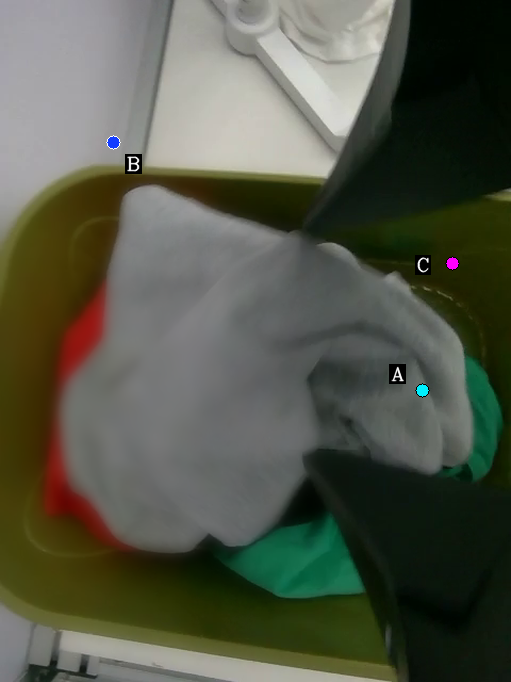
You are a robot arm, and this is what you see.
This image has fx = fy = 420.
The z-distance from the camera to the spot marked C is 34 cm.
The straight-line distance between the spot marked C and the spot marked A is 18 cm.
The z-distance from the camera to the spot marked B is 43 cm.
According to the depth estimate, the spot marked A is 20 cm from the camera.
